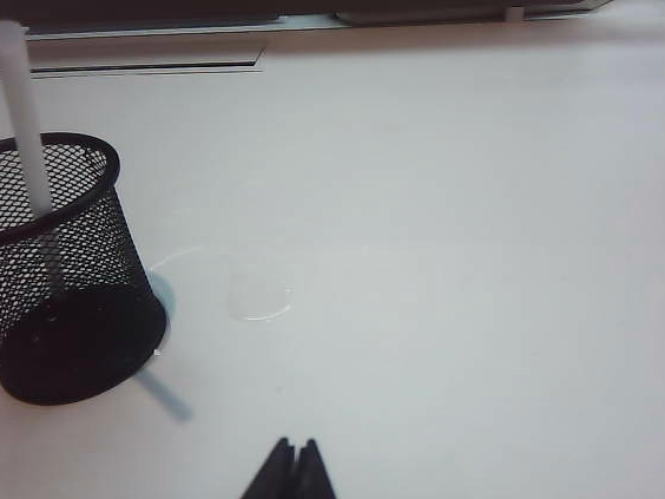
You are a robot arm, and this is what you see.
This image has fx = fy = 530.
Distance from camera: which is greater, the spot at pixel (x=514, y=205) or the spot at pixel (x=535, y=94)?

The spot at pixel (x=535, y=94)

Camera distance of the spot at pixel (x=31, y=375) in cm? No need to be exact.

26 centimeters

What distance is there between the spot at pixel (x=535, y=94) and the spot at pixel (x=317, y=8) in cm? No need to be exact.

34 centimeters

Tell me which of the spot at pixel (x=359, y=480) and the spot at pixel (x=439, y=172) is more distant from the lens.

The spot at pixel (x=439, y=172)

hey which is further back, the spot at pixel (x=317, y=8) or the spot at pixel (x=21, y=275)

The spot at pixel (x=317, y=8)

If you measured straight from the spot at pixel (x=31, y=375) to the spot at pixel (x=439, y=172) with a ruler, what would you get in cm? No need to be exact.

29 centimeters

how far is it the spot at pixel (x=21, y=275) to the spot at pixel (x=359, y=480)
(in cm) No need to be exact.

17 centimeters

